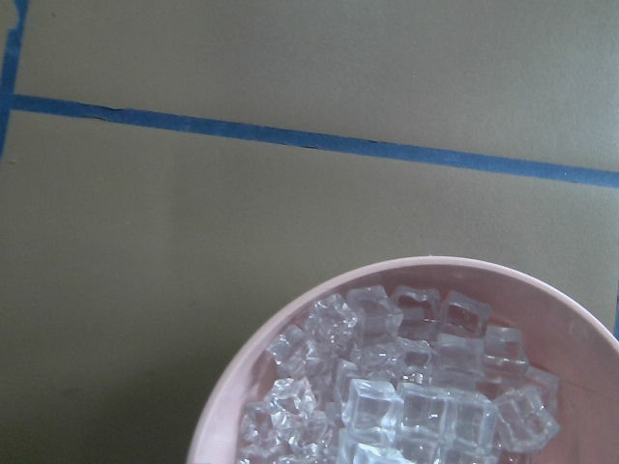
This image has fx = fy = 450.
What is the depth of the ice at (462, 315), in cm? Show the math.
Actual size ≈ 2.4 cm
Opposite edges: (440, 309), (486, 323)
Apparent size = √((486 − 440)² + (323 − 309)²) = 48 px
Depth = focal length × actual size ÷ apparent size = 450 × 2.4 ÷ 48 = 22.5 cm
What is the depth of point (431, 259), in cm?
18.5
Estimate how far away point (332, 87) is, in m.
0.285
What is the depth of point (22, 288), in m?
0.274
